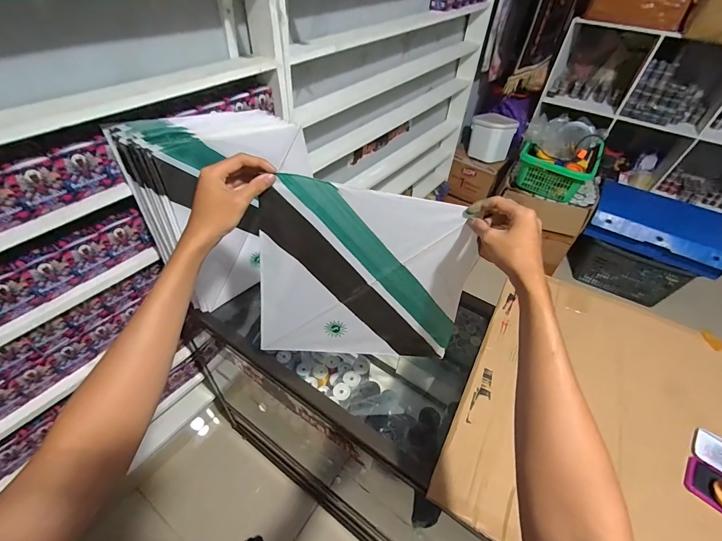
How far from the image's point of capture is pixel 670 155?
2.138 meters

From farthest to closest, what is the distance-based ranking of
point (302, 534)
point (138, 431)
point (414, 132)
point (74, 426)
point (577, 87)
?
point (577, 87)
point (414, 132)
point (302, 534)
point (138, 431)
point (74, 426)

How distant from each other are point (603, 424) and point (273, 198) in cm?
71.2

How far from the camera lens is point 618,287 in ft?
6.763

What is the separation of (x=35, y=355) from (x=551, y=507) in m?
0.960

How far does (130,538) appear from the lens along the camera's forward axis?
1346 mm

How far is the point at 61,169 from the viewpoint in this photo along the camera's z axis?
616 millimetres

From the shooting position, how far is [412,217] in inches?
19.81

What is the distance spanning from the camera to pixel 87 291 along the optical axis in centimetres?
74.7

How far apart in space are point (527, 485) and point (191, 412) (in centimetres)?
124.6

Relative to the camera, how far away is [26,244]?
62.6 centimetres

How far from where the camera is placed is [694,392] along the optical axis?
2.260ft

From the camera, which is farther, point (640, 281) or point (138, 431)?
point (640, 281)

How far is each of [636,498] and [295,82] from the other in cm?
121.5

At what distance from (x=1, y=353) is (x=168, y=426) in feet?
2.155

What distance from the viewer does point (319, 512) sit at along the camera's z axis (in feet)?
4.115

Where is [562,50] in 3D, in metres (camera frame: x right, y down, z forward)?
(1.195, -1.310, 2.031)

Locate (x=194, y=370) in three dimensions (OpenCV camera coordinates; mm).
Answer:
(-569, 342, 1168)

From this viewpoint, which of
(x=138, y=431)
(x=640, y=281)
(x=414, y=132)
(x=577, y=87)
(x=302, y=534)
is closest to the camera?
(x=138, y=431)

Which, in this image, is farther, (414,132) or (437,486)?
(414,132)

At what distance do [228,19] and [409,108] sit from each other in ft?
3.333

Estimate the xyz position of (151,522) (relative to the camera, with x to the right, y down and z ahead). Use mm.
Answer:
(-845, 1019, 1380)

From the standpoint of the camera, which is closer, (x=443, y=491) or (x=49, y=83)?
(x=443, y=491)
